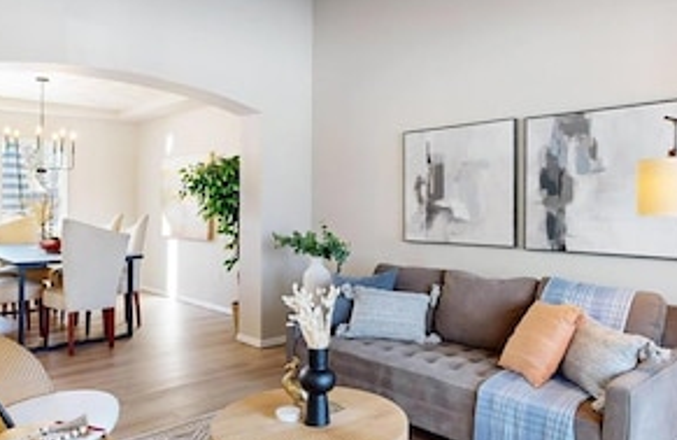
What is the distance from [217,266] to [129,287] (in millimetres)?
1509

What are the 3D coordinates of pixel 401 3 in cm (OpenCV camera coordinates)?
(50, -163, 472)

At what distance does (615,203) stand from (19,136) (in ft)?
22.7

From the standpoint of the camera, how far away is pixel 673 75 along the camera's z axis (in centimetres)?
324

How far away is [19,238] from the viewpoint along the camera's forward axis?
6.91 m

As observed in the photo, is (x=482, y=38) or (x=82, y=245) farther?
(x=82, y=245)

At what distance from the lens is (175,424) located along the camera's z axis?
11.2ft

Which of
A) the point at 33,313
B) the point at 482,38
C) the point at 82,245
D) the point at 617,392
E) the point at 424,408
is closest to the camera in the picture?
the point at 617,392

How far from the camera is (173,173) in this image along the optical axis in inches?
315

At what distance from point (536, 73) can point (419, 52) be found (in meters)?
1.01

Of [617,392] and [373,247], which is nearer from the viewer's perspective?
[617,392]

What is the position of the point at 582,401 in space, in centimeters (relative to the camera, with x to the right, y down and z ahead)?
(106, 79, 250)

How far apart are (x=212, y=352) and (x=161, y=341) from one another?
722 mm

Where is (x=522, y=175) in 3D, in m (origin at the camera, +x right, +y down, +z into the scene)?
(1.20, -0.27, 3.87)

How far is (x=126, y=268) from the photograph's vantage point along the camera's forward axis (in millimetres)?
5835

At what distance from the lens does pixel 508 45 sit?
4015mm

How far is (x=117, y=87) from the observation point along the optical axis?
700cm

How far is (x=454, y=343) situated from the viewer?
3630mm

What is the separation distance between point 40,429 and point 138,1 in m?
3.33

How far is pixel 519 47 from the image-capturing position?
395 cm

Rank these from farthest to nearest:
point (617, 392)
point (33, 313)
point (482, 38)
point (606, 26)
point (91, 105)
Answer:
point (91, 105)
point (33, 313)
point (482, 38)
point (606, 26)
point (617, 392)

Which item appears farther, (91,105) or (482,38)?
(91,105)

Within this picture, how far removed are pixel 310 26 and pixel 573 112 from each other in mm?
2712
